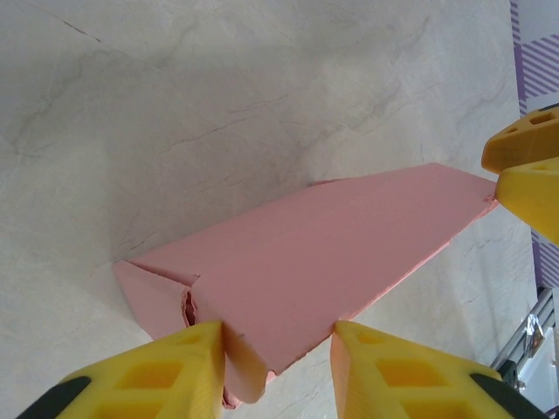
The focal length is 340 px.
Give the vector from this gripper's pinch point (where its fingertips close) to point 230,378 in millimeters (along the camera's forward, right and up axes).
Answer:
(5, -14, -13)

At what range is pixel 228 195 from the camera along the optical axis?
0.225 m

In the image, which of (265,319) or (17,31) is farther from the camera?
(17,31)

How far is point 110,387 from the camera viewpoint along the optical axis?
6.0cm

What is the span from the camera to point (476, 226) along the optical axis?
0.443m

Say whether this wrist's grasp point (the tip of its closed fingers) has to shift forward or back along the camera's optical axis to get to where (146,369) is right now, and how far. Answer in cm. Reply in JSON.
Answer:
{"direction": "back", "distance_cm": 2.2}

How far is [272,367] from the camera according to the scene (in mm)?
79

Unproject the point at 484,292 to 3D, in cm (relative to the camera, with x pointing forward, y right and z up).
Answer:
(46.1, 28.5, -11.2)

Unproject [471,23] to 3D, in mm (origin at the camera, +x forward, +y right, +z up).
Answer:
(427, 247, 236)

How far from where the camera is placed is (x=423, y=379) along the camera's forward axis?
0.068 metres

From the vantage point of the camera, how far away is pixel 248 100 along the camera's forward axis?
0.232 m

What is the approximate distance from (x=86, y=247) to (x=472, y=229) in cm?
43.6

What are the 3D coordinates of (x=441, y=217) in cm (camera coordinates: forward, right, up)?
(13.6, 6.7, -0.3)

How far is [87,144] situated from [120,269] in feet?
0.217

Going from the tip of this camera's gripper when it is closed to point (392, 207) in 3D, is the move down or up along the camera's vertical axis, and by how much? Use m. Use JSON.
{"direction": "up", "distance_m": 0.037}

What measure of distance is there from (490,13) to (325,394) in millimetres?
520

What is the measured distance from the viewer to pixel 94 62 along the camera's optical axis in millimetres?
176

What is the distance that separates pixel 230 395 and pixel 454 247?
0.382 m

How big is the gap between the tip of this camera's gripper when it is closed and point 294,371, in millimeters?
191

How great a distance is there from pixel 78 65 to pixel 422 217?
7.05 inches

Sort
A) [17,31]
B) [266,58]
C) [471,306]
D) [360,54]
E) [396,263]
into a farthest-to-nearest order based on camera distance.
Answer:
[471,306]
[360,54]
[266,58]
[17,31]
[396,263]

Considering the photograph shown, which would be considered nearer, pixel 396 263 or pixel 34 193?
pixel 396 263

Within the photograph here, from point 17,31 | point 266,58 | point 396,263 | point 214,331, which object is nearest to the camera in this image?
point 214,331

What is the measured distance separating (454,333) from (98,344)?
1.304ft

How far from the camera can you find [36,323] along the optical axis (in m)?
0.163

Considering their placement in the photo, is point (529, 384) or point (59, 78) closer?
point (59, 78)

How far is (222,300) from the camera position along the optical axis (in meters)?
0.098
